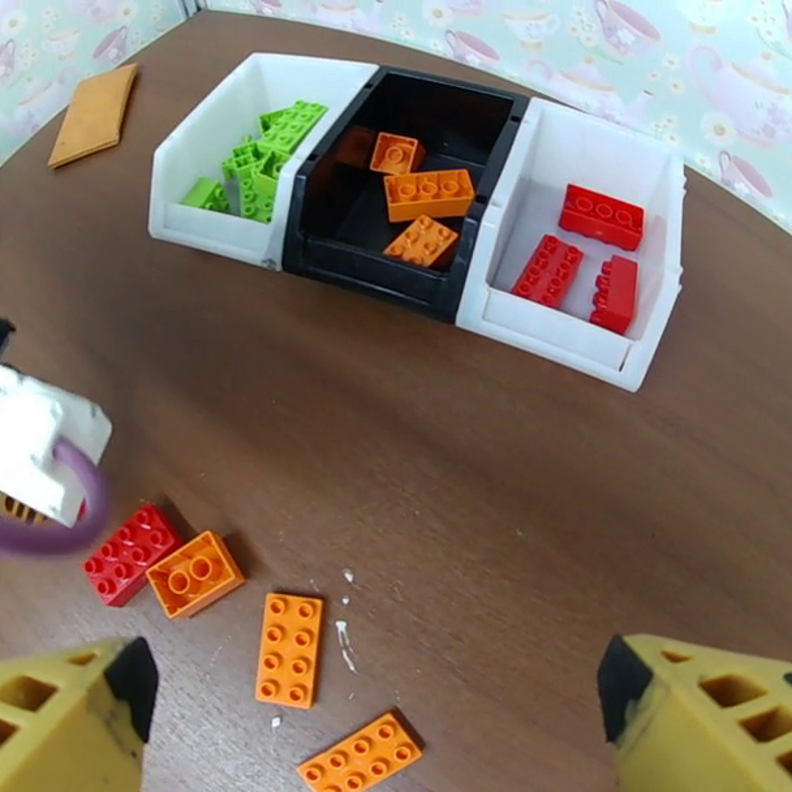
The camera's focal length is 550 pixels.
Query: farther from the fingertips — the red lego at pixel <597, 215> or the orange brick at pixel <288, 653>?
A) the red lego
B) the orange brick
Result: A
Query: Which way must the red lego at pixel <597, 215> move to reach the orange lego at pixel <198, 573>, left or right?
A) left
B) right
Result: A
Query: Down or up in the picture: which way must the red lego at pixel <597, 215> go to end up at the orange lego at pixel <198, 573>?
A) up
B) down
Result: B
